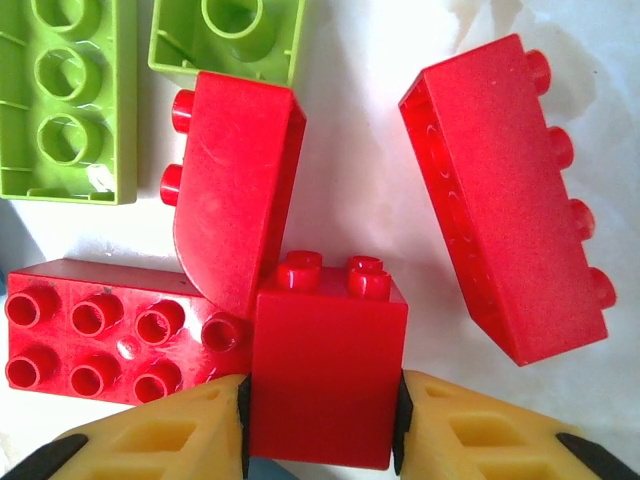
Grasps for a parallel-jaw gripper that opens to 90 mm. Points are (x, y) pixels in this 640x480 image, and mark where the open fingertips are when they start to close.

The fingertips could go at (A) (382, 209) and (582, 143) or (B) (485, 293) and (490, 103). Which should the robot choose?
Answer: A

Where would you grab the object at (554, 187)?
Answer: [[399, 233], [580, 168]]

